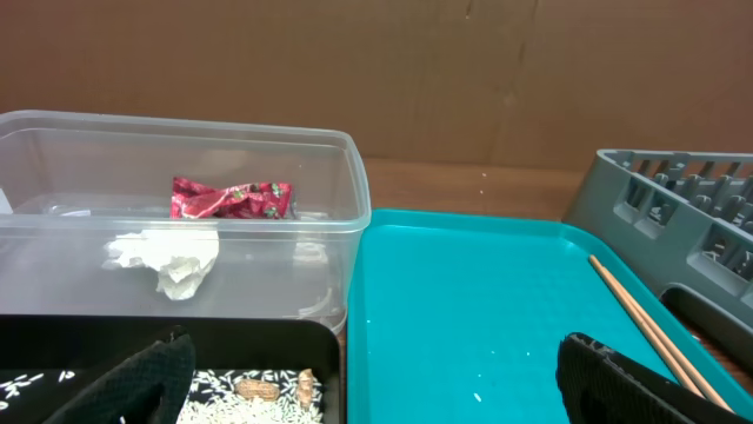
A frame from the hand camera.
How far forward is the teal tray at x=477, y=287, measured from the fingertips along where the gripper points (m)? approximately 0.233 m
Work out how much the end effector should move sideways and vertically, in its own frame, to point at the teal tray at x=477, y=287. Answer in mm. 98 mm to the right and 158 mm down
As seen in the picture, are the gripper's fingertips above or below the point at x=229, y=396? above
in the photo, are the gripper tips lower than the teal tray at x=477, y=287 yes
